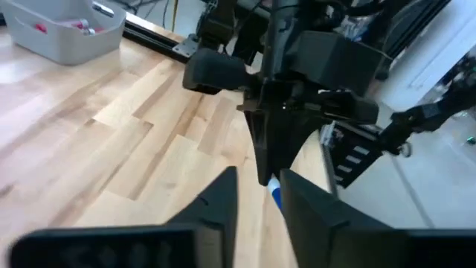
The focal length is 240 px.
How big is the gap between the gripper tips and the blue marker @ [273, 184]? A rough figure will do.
approx. 4 in
